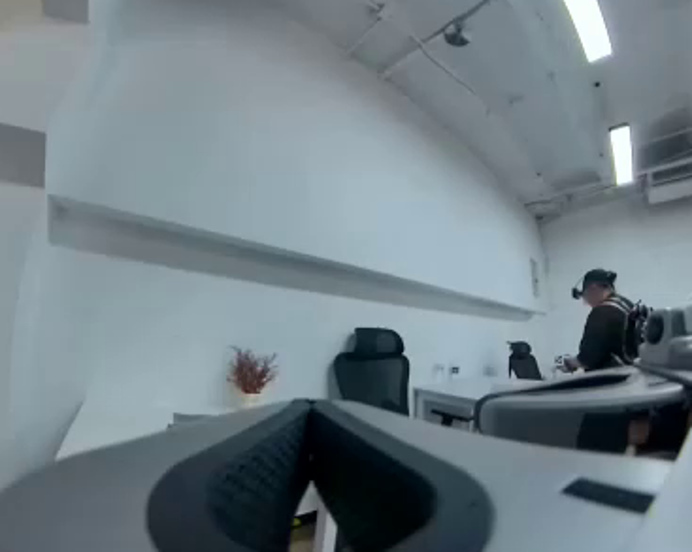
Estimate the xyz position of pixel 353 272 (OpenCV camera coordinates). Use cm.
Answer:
(4.5, -2.1, 165.5)

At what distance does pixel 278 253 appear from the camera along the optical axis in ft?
4.378

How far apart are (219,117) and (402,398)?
1.790 metres

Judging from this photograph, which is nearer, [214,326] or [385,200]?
[214,326]

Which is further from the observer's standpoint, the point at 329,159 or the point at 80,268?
the point at 329,159

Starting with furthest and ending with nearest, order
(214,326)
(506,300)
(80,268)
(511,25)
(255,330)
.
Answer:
1. (506,300)
2. (511,25)
3. (255,330)
4. (214,326)
5. (80,268)

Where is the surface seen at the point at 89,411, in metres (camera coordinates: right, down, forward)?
(-0.842, 0.473, 0.687)

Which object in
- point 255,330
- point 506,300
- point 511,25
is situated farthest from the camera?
point 506,300

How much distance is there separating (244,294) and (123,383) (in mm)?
636

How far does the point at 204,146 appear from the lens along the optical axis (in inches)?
41.38

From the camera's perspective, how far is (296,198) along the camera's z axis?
1333 mm

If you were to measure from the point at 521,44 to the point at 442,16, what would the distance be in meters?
0.709

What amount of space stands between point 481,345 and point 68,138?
10.904 feet

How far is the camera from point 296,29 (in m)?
1.496

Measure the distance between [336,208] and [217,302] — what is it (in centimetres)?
77.5

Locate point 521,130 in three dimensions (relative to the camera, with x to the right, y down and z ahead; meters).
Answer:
(1.865, -1.487, 2.559)

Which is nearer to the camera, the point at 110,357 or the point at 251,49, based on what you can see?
the point at 110,357

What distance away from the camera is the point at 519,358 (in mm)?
2601

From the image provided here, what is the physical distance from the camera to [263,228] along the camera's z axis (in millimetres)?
1193

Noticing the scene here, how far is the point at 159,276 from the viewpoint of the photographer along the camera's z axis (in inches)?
40.30

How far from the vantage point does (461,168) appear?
264.2 cm

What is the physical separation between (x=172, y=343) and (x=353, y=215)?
111.2cm

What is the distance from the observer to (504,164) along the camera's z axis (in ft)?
10.288
